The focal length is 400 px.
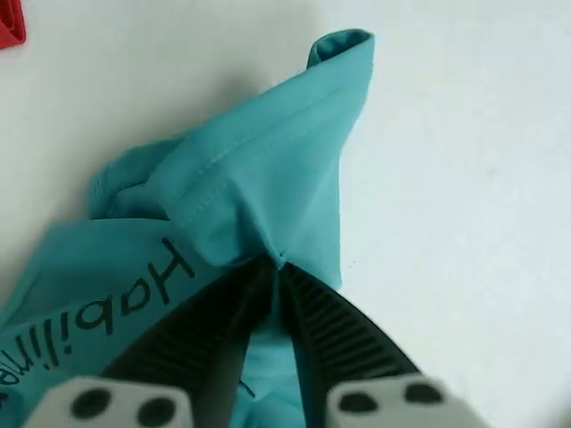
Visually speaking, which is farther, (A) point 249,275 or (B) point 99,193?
(B) point 99,193

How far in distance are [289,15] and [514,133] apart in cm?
13.2

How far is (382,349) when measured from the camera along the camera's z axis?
9.1 centimetres

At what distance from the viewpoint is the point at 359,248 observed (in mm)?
206

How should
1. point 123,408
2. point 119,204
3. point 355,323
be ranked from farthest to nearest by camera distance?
point 119,204 → point 355,323 → point 123,408

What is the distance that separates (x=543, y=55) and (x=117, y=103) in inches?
8.75

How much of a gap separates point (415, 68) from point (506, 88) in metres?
0.050

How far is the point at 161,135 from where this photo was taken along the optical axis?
0.199m

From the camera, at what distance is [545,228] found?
8.42 inches

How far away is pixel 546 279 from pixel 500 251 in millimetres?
30

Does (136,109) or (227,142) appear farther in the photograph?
(136,109)

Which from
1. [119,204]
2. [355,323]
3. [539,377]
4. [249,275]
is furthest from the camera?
[539,377]

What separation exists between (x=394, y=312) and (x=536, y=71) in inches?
5.83

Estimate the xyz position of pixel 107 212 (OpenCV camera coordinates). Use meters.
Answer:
(-0.083, -0.001, 0.179)

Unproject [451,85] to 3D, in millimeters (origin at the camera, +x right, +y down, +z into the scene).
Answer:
(82, -67, 210)

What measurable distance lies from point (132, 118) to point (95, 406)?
0.156 metres

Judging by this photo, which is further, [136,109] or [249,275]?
[136,109]

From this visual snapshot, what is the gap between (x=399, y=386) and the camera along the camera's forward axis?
7.7 cm

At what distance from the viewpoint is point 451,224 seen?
21.0 centimetres

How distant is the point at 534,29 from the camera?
21.4cm

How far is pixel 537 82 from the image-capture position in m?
0.214

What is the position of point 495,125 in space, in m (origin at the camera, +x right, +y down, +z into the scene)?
(0.106, -0.047, 0.212)

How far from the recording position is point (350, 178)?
8.11 inches
